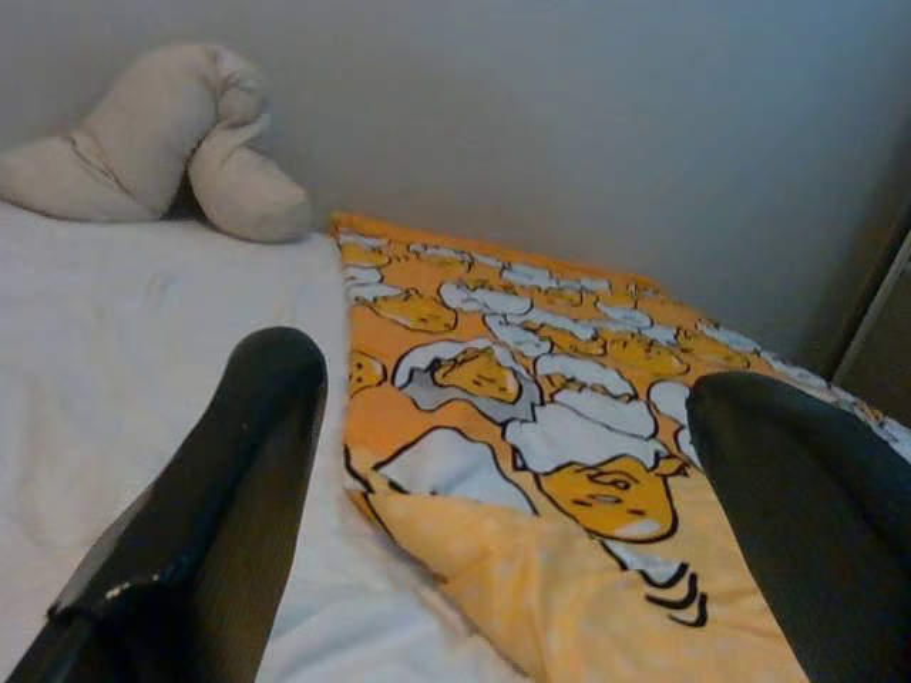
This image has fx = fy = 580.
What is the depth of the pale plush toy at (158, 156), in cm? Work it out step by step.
Actual size ~ 28.4 cm
Edge pixels: (151, 220), (171, 47)
Apparent size = sqrt((171 - 151)**2 + (220 - 47)**2) = 174 px
Distance from the camera = focal length * actual size / apparent size = 580 * 28.4 / 174 = 94.7 cm
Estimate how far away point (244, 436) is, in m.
0.070
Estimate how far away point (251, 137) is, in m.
1.010
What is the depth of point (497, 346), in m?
0.768
